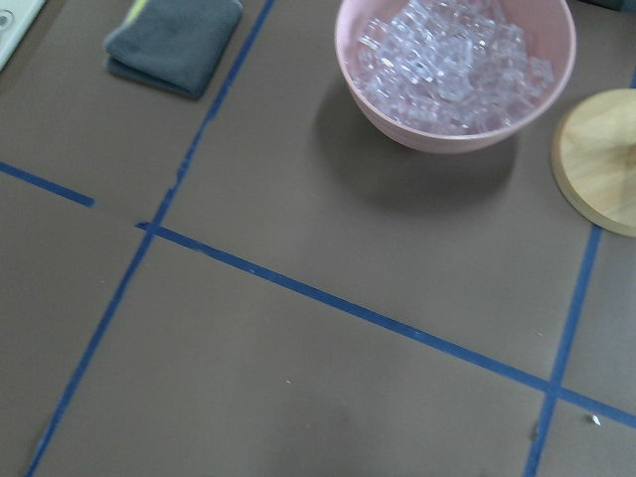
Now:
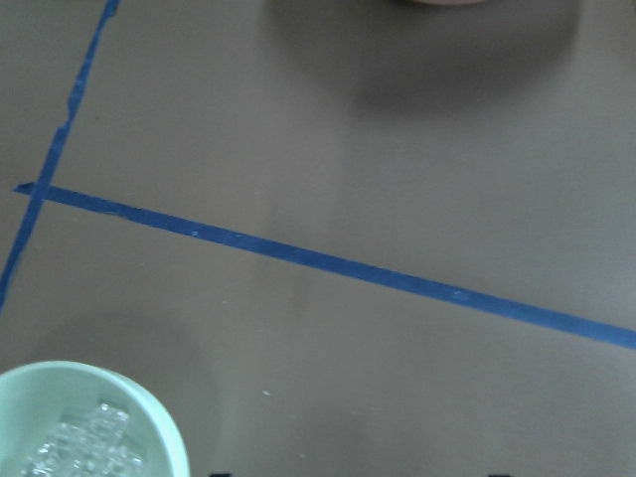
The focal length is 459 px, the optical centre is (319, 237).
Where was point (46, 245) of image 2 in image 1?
[152, 266]
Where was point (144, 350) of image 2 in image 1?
[210, 343]
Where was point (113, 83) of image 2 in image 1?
[209, 164]
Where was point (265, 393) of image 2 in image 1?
[286, 381]
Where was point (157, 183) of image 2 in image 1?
[231, 234]
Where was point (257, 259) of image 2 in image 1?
[291, 293]
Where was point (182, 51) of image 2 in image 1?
[257, 149]
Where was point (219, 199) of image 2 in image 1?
[270, 250]
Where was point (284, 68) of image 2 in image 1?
[323, 169]
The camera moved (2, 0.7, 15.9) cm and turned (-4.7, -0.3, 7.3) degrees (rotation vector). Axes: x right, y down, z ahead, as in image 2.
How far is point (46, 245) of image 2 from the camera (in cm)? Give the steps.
Match in image 1: (152, 266)
Lens distortion: small
Corrected for the turn = (152, 266) rotated by (4.7, 0.3, -7.3) degrees = (158, 249)
Disparity in x = 158 - 46 = 112 px
Pixels from centre = 158 - 319 = -161 px
Depth = (focal length * move right - pixels from centre * move ahead) / disparity = (459 * 2 - (-161) * 15.9) / 112 = (918 - (-2559.9)) / 112 = 3477.9 / 112 = 31.1 cm
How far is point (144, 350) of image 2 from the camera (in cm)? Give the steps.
Match in image 1: (210, 343)
Lens distortion: small
Corrected for the turn = (210, 343) rotated by (4.7, 0.3, -7.3) degrees = (226, 317)
Disparity in x = 226 - 144 = 82 px
Pixels from centre = 226 - 319 = -93 px
Depth = (focal length * move right - pixels from centre * move ahead) / disparity = (459 * 2 - (-93) * 15.9) / 82 = (918 - (-1478.7)) / 82 = 2396.7 / 82 = 29.2 cm
